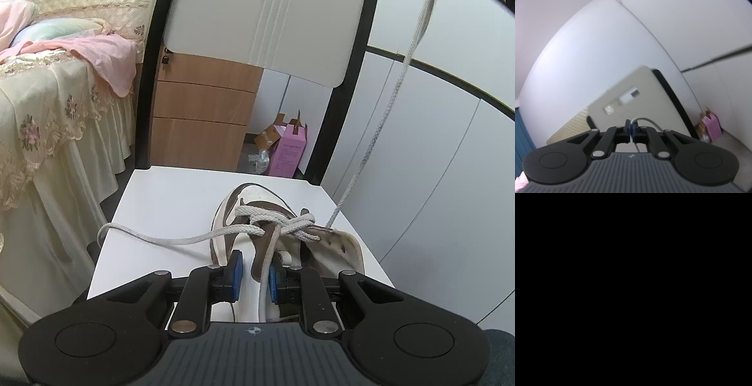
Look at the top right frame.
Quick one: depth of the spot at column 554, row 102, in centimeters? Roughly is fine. 154 cm
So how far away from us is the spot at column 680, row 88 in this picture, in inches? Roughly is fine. 48 in
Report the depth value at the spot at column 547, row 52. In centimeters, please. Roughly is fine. 146 cm
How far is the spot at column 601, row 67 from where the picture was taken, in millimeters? 1348 mm
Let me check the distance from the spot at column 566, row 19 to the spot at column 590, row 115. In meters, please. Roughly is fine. 1.84 m
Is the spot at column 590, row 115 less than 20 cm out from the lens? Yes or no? no
